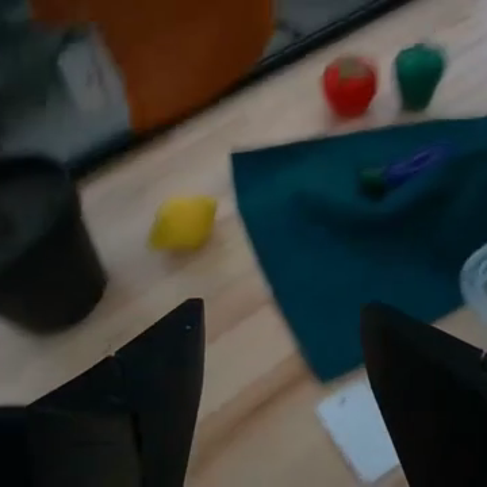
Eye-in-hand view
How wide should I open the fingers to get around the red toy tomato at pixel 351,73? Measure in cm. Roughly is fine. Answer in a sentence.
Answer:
Edge to edge, the red toy tomato at pixel 351,73 spans 5 cm.
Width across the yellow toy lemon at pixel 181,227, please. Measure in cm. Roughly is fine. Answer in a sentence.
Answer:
Measured across, the yellow toy lemon at pixel 181,227 comes to 5 cm.
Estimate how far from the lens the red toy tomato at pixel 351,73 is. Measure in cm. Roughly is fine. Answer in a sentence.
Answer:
From the lens, the red toy tomato at pixel 351,73 is about 40 cm away.
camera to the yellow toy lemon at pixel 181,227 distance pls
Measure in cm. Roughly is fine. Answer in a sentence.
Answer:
The distance between the lens and the yellow toy lemon at pixel 181,227 is 34 cm.
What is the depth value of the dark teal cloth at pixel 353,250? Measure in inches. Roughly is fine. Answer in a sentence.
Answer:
The dark teal cloth at pixel 353,250 is at a depth of 13 in.
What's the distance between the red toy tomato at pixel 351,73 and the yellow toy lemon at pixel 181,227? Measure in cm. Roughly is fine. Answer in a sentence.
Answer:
The distance separating the red toy tomato at pixel 351,73 and the yellow toy lemon at pixel 181,227 is roughly 22 cm.
